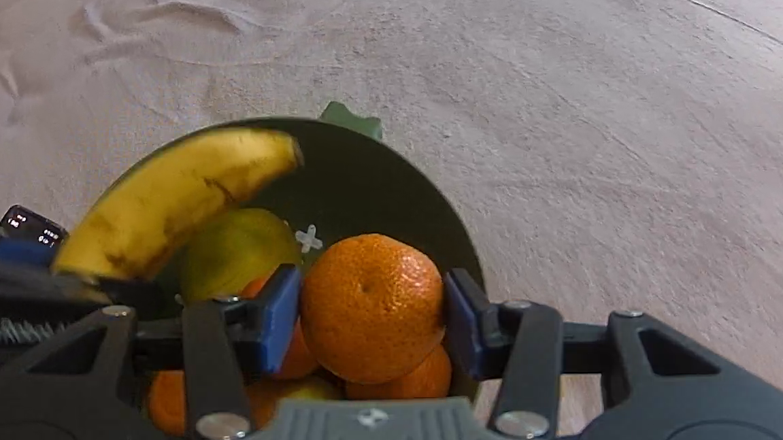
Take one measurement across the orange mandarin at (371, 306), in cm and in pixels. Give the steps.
True size ≈ 4.2 cm
Edge pixels: (371, 234), (373, 385)
Size in the image = √((373 − 371)² + (385 − 234)²) = 151 px
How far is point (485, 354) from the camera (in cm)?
9.3
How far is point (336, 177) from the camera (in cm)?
26.8
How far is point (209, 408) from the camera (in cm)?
6.0
